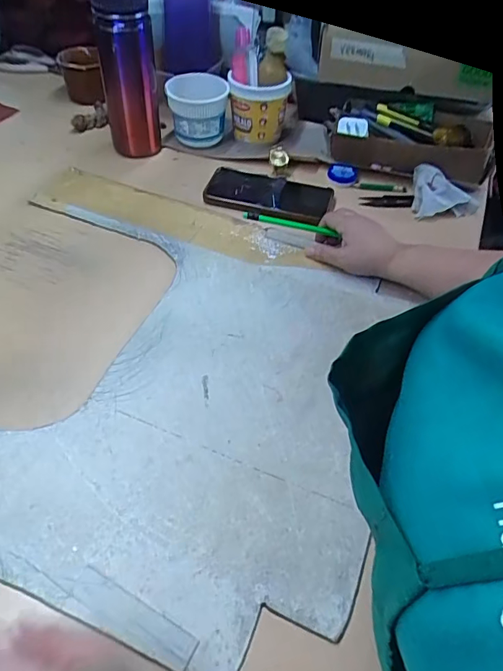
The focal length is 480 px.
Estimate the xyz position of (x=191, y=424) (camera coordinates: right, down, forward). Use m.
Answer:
(-0.053, 0.079, 0.426)

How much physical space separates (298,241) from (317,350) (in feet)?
0.53

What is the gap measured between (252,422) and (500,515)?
264 millimetres

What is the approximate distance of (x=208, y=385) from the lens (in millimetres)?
454

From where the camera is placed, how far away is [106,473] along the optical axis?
1.293 feet

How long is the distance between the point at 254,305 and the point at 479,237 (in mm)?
341

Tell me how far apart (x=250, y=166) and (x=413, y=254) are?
30.9 centimetres

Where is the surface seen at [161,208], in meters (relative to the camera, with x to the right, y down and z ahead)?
(-0.118, -0.167, 0.627)

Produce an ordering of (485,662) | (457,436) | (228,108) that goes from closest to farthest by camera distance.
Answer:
(485,662), (457,436), (228,108)

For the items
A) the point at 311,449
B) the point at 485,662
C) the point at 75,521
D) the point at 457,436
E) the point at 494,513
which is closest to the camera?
the point at 485,662

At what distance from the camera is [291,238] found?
0.59 metres

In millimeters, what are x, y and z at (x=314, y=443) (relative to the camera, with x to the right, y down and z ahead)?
(56, 95, 423)

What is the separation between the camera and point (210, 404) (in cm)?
44.2

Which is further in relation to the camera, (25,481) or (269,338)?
(269,338)

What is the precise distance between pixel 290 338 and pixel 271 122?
39.0cm

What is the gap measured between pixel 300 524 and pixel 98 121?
0.70 metres

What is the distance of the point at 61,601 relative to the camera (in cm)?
33.2

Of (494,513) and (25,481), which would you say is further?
(25,481)

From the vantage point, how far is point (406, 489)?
0.24 metres

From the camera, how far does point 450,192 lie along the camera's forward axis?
63.4cm

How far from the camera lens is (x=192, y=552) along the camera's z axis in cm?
35.9

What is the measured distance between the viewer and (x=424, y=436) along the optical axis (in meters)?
0.25
